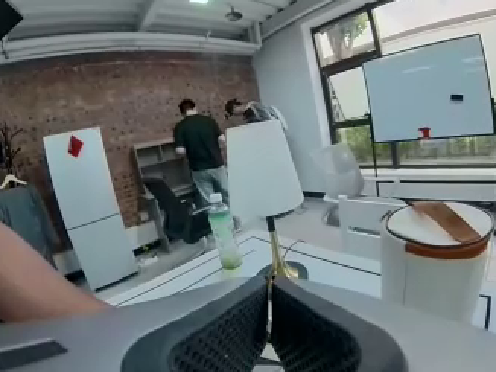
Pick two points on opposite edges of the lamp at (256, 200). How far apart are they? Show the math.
Real size ≈ 14.4 cm
Edge pixels: (230, 202), (303, 197)
Apparent size = √((303 − 230)² + (202 − 197)²) = 73 px
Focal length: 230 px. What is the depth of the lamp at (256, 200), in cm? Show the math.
Distance from the camera = focal length × real size / apparent size = 230 × 14.4 / 73 = 45.4 cm
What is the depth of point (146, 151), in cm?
261.4
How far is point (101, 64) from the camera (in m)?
2.258
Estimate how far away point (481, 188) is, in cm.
186.5
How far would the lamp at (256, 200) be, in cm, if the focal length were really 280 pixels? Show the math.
Distance from the camera = focal length × real size / apparent size = 280 × 14.4 / 73 = 55.2 cm
